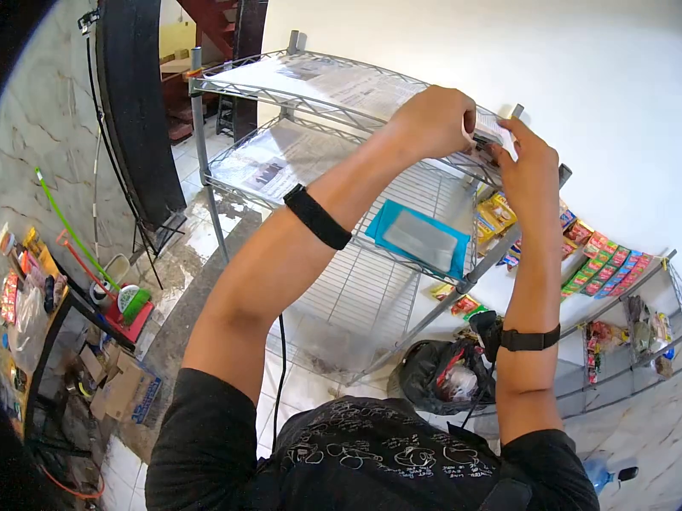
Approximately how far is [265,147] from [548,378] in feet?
2.31

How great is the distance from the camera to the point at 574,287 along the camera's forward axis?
2.151 feet

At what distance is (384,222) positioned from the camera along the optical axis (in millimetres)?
474

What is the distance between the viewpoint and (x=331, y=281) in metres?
0.83

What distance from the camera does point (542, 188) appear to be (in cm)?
20.2

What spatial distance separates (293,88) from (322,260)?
0.911 feet

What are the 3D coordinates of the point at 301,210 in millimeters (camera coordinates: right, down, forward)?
(-35, -39, 226)

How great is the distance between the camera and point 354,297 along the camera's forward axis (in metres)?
0.81

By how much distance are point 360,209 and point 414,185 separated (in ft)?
1.32

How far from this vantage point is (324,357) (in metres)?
1.26

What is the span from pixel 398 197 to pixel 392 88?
23.4 cm

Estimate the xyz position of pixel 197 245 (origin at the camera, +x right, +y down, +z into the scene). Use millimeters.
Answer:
(-1084, -71, 1755)

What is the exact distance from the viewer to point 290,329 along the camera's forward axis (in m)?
1.14

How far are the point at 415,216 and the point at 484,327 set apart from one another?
0.832 ft

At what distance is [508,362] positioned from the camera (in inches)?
10.21

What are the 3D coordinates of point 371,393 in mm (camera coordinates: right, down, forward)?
(155, 787, 1331)

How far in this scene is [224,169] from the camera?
49.7 centimetres
